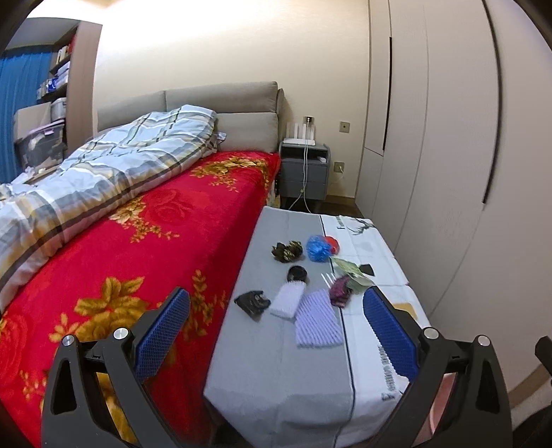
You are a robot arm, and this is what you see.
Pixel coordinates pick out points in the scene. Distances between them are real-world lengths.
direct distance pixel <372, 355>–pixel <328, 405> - 0.132 m
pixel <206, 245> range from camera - 0.440 m
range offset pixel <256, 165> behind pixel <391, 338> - 1.040 m
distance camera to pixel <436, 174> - 0.650 m
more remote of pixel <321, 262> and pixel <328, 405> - pixel <321, 262>
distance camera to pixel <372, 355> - 0.328 m
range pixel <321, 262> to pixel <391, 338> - 0.527 m
